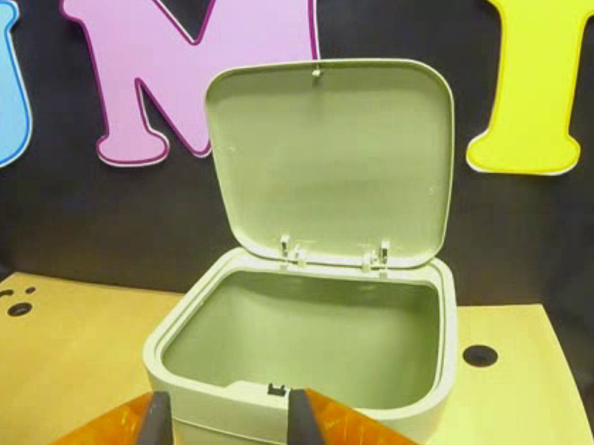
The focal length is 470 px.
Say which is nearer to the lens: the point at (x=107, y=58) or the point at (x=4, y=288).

point at (x=107, y=58)

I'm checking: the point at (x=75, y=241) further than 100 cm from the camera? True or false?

false

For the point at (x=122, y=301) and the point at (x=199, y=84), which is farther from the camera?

point at (x=122, y=301)

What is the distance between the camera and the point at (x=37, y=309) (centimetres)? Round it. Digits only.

78

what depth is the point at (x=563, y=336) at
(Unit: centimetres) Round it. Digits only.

70

